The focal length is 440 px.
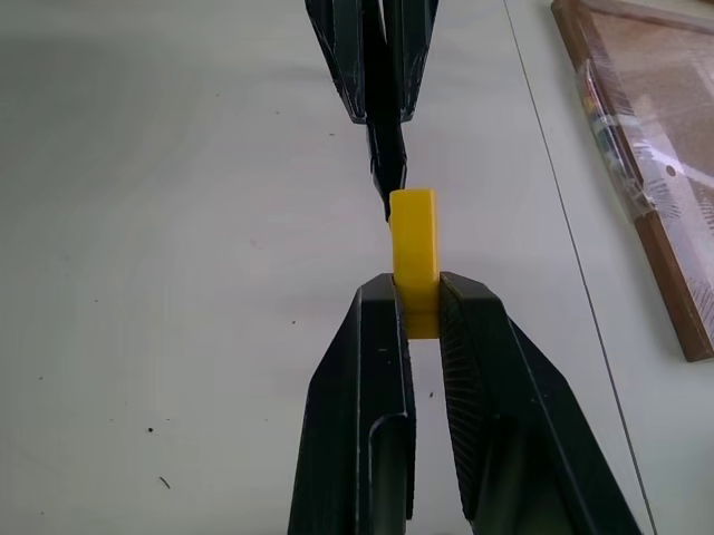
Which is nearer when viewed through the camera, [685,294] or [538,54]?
[685,294]

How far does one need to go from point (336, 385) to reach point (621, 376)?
0.248 metres

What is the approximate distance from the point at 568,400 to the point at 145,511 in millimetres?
168

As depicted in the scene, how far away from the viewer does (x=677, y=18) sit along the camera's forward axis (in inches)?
16.75

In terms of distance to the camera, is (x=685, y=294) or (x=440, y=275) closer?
(x=440, y=275)

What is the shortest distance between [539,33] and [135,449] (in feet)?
1.399

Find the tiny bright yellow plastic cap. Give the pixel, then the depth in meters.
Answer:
[411, 247], 0.096 meters

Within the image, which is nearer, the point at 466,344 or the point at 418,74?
the point at 466,344

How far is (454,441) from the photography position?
0.251 feet

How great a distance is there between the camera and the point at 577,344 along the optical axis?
25.3cm

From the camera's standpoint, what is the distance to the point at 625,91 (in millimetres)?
363

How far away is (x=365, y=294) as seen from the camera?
85mm

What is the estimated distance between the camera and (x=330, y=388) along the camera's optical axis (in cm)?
6.5

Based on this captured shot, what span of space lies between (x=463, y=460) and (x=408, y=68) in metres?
0.096

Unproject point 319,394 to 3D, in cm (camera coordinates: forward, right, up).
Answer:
(6.5, -0.5, -1.9)

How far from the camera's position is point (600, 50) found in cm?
37.9

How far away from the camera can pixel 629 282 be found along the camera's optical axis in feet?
0.923

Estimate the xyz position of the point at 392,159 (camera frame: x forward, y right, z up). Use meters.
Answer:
(0.124, 0.011, 0.030)
